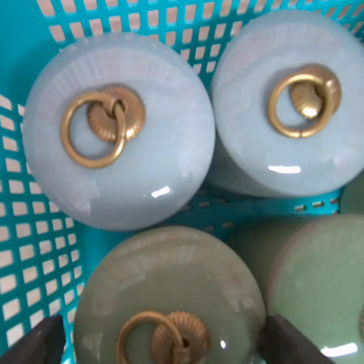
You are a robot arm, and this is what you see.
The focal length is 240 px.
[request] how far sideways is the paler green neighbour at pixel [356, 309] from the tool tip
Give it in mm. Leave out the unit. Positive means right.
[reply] +80
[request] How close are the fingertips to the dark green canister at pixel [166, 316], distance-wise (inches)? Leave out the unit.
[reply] 0.7
